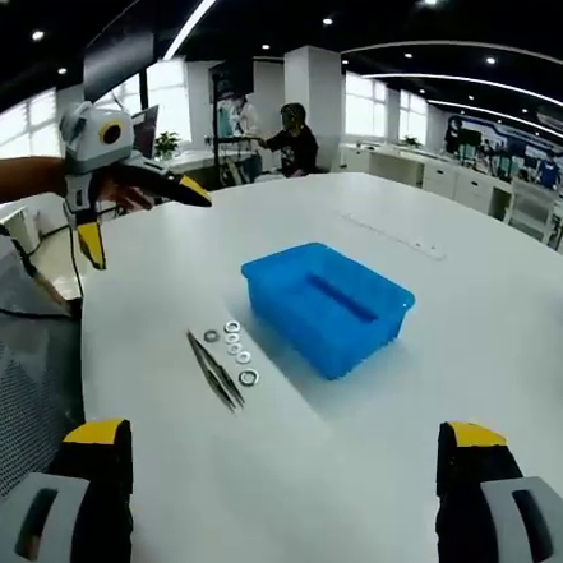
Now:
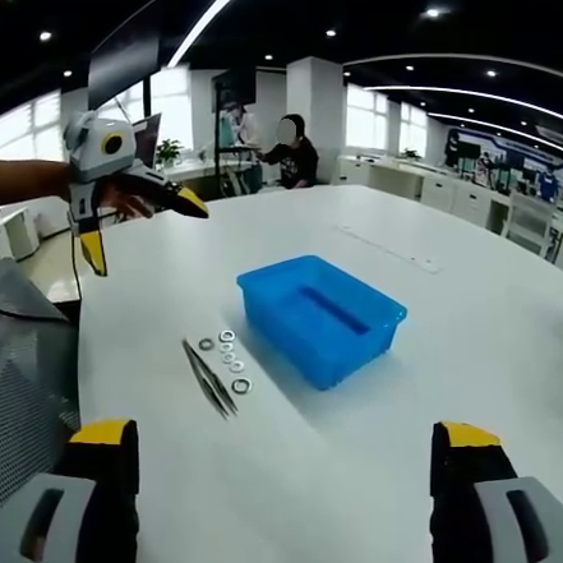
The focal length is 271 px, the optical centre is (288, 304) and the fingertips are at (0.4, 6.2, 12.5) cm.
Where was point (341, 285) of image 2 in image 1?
[348, 272]
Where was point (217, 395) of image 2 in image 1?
[224, 387]
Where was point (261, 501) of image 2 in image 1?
[268, 496]
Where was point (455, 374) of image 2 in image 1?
[461, 363]
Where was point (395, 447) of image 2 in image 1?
[403, 438]
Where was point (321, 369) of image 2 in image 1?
[329, 358]
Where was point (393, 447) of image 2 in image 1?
[402, 438]
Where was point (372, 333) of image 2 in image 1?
[379, 321]
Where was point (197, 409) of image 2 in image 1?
[203, 402]
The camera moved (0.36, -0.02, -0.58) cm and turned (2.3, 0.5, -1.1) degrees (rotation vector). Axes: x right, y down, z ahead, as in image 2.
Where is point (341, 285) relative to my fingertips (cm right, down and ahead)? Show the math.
In image 1: (348, 272)
Lens distortion: small
Corrected for the turn = (348, 272) rotated by (-2.3, -0.5, 1.1) degrees = (346, 284)
Shift in x = 346 - 341 = 5 px, too small to triangulate
Estimated depth ≈ 34.0 cm
Right of the camera = (x - centre x) · depth / focal length = (341 - 288) · 34.0 / 271 = 6.6 cm
Down from the camera = (y - centre y) · depth / focal length = (285 - 304) · 34.0 / 271 = -2.4 cm
Offset = (right, down, depth) - fingertips = (6.6, -2.4, 34.0) - (0.4, 6.2, 12.5) = (6.2, -8.6, 21.5) cm
Would the fingertips close on that exact spot? no
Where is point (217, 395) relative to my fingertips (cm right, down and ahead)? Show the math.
In image 1: (224, 387)
Lens distortion: small
Corrected for the turn = (224, 387) rotated by (-2.3, -0.5, 1.1) degrees = (219, 398)
Shift in y = 398 - 395 = 3 px, too small to triangulate
Estimated depth ≈ 24.1 cm
Right of the camera ≈ -6.7 cm
Down from the camera ≈ 8.7 cm
Offset = (right, down, depth) - fingertips = (-6.7, 8.7, 24.1) - (0.4, 6.2, 12.5) = (-7.1, 2.5, 11.6) cm
Would the fingertips close on that exact spot? no
